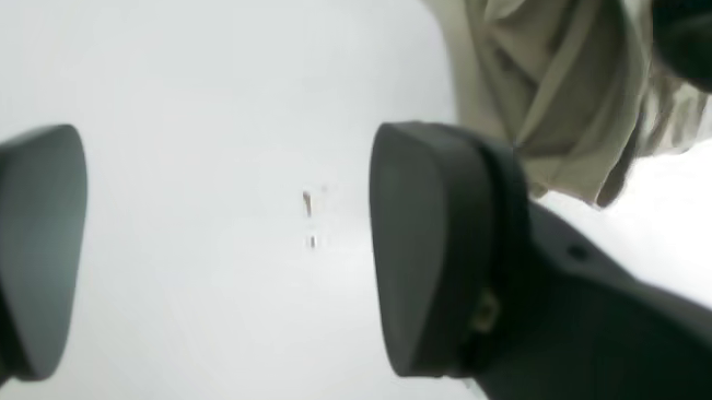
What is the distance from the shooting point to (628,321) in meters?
0.07

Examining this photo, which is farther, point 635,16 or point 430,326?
point 635,16

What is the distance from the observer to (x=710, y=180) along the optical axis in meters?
0.48

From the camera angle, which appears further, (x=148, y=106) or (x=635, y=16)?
(x=635, y=16)

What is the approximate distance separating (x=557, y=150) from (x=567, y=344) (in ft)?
0.90

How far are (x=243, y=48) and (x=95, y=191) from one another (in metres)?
0.09

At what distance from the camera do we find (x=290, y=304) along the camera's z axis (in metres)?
0.23

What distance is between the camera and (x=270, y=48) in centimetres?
24.1

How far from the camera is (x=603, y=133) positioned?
32.7 cm

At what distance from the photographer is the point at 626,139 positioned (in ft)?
1.06

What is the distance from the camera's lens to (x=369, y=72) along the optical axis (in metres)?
0.28

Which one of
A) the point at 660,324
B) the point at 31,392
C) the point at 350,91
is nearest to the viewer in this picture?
the point at 660,324

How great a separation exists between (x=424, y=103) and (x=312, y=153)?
2.96 inches

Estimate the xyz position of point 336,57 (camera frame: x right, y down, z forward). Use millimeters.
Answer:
(-10, -63, 264)

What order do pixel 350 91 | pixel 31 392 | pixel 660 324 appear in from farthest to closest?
pixel 350 91 → pixel 31 392 → pixel 660 324

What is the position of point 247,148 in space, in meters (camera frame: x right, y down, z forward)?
(-0.042, -0.020, 0.226)

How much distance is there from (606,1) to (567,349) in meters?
0.28

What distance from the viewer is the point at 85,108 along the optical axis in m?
0.19

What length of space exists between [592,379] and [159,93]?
0.17 m

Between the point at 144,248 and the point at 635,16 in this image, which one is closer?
the point at 144,248

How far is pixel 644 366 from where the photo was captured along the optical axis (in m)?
0.07

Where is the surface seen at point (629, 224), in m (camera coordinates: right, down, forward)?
(0.164, 0.015, 0.403)

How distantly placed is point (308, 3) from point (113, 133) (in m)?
0.11
